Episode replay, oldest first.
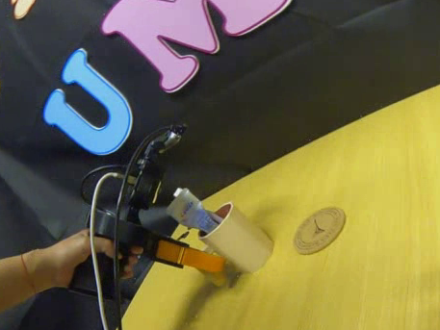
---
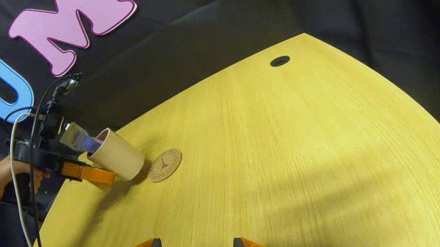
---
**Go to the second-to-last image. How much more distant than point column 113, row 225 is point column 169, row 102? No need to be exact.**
16 inches

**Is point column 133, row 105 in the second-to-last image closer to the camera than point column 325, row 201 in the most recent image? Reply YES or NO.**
NO

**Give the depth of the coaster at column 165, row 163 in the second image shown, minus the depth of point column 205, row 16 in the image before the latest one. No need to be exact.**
-7 inches

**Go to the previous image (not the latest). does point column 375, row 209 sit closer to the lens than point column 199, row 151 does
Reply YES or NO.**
YES

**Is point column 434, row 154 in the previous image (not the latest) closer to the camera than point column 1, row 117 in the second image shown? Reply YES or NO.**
YES

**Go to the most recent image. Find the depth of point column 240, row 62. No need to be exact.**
26 inches

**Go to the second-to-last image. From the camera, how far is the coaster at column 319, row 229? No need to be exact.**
16 inches

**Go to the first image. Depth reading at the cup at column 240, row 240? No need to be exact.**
17 inches

